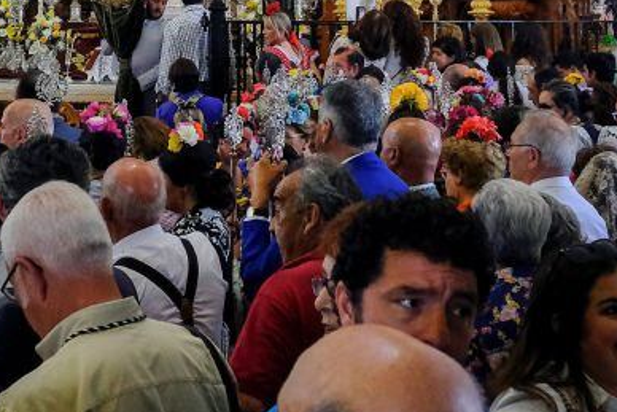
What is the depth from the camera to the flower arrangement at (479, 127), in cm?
594.9
